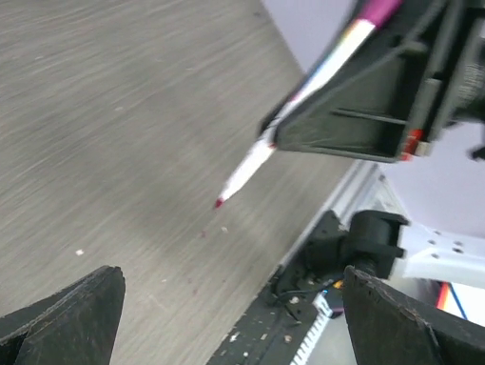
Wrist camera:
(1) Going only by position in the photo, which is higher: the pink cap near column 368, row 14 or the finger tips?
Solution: the pink cap near column 368, row 14
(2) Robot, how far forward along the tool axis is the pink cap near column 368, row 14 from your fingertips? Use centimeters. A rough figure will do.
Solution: 14 centimeters
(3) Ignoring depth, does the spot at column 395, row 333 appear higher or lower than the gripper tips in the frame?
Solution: lower
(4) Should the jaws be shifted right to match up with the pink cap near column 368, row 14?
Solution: yes
